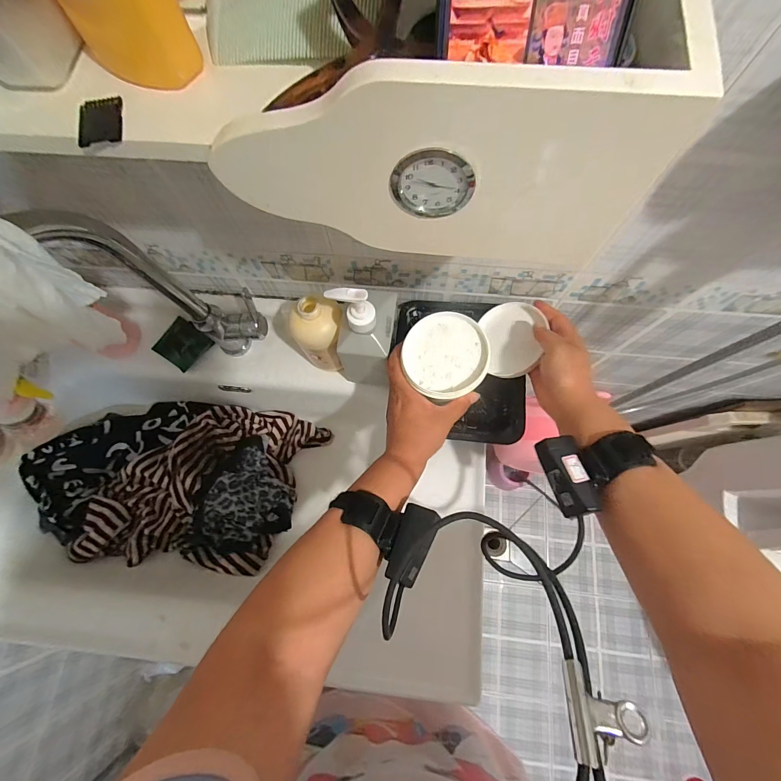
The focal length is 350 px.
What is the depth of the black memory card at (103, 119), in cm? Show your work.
Edges: (100, 98), (100, 144)
True span ≈ 2.5 cm
Span in the image = 144 - 98 = 46 px
Distance from the camera = focal length · true span / span in the image = 350 · 2.5 / 46 = 19.0 cm
